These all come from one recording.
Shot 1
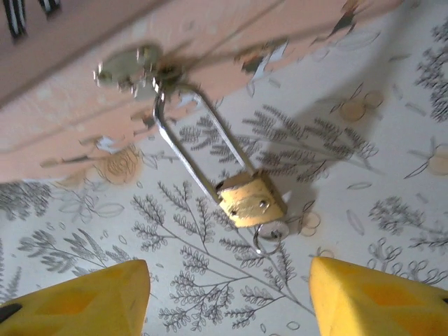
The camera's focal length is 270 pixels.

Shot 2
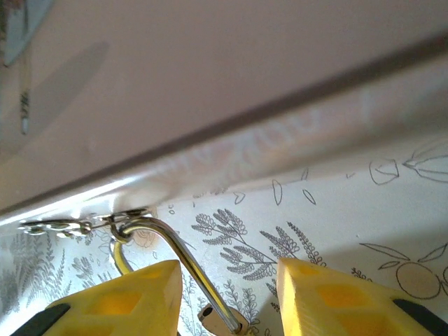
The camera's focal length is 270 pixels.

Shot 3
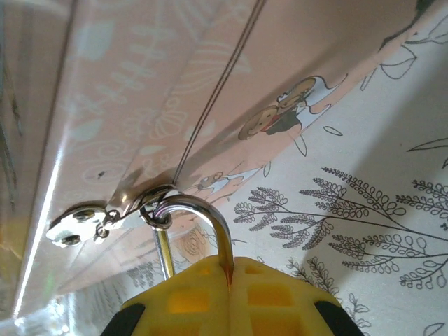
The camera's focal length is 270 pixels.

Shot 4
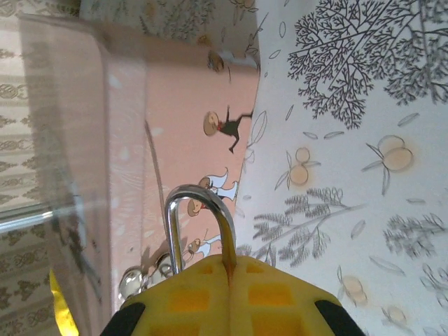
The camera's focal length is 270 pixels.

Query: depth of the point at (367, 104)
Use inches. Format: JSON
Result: {"value_in": 4.6}
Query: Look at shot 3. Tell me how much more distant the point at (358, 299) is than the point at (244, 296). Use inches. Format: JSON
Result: {"value_in": 1.2}
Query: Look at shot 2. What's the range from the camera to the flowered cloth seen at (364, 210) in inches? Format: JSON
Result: {"value_in": 3.8}
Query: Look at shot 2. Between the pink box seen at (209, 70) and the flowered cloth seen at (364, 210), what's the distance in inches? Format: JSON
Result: {"value_in": 3.5}
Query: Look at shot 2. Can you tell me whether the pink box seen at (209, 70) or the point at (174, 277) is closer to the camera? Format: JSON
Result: {"value": "pink box seen at (209, 70)"}
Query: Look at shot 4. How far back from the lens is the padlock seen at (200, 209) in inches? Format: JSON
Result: {"value_in": 6.5}
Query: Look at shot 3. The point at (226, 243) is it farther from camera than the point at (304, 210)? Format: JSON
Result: {"value": false}
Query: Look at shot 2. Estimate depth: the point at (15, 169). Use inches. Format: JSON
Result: {"value_in": 2.5}
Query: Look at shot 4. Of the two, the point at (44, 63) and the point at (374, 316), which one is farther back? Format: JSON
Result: {"value": "point at (44, 63)"}
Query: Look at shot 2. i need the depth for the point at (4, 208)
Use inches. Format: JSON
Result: {"value_in": 2.6}
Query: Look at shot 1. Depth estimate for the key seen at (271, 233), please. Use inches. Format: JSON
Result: {"value_in": 5.9}
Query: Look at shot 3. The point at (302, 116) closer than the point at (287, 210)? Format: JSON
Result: {"value": true}
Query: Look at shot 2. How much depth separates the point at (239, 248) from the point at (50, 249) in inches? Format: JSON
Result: {"value_in": 4.9}
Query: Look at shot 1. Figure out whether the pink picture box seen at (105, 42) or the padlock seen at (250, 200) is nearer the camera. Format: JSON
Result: {"value": "pink picture box"}
